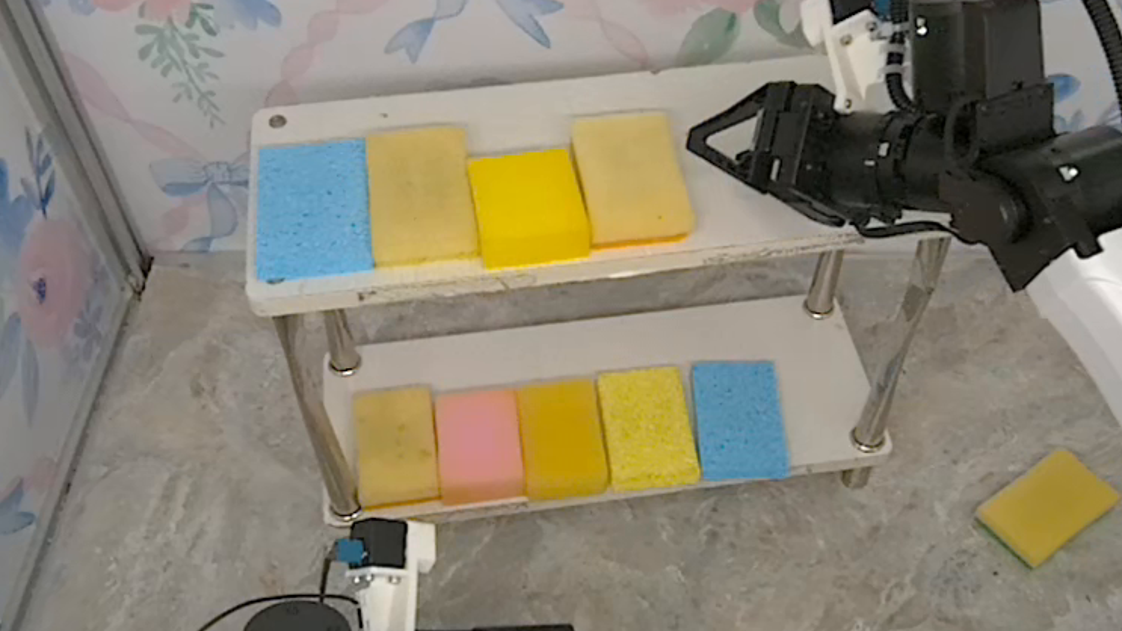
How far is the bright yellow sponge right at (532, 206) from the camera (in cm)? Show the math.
Endpoints: (476, 213), (587, 198)
True span ≈ 7.4 cm
Span in pixels = sqrt((587 - 476)^2 + (213 - 198)^2) = 112 px
Focal length ≈ 1130 px
Depth = focal length * true span / span in pixels = 1130 * 7.4 / 112 = 74.7 cm
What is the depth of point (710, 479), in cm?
97.1
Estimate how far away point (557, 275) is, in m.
0.753
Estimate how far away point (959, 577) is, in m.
0.996
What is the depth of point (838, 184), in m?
0.684
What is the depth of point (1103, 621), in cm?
96.7
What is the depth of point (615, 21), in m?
1.050
